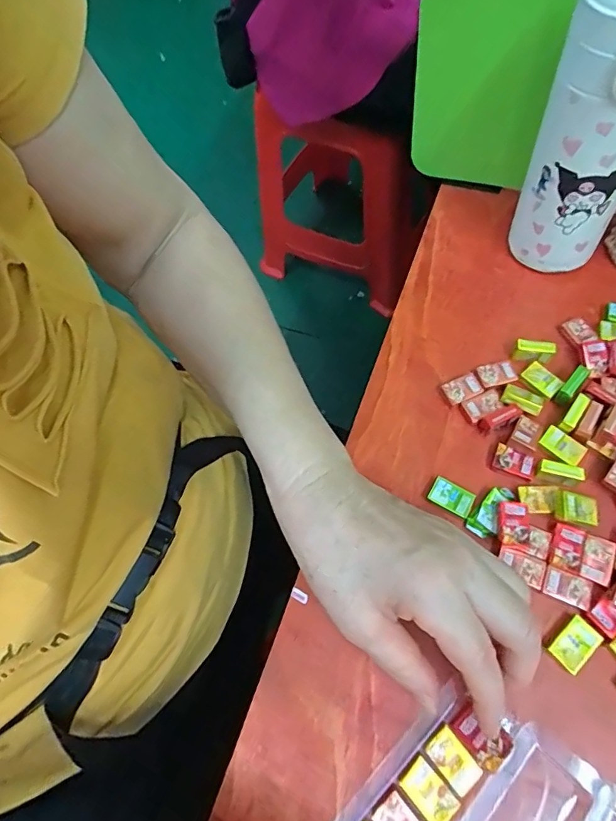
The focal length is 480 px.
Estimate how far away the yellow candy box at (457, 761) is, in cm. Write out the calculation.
Edges: (433, 735), (474, 786)
Real size ≈ 3.2 cm
Apparent size = sqrt((474 - 433)^2 + (786 - 735)^2) = 65 px
Distance from the camera = focal length * real size / apparent size = 480 * 3.2 / 65 = 23.6 cm
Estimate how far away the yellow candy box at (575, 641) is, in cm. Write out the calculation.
Edges: (590, 624), (558, 663)
Real size ≈ 2.7 cm
Apparent size = sqrt((590 - 558)^2 + (663 - 624)^2) = 50 px
Distance from the camera = focal length * real size / apparent size = 480 * 2.7 / 50 = 25.9 cm
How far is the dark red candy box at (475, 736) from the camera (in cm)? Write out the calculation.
Edges: (453, 718), (505, 757)
Real size ≈ 3.2 cm
Apparent size = sqrt((505 - 453)^2 + (757 - 718)^2) = 65 px
Distance from the camera = focal length * real size / apparent size = 480 * 3.2 / 65 = 23.6 cm
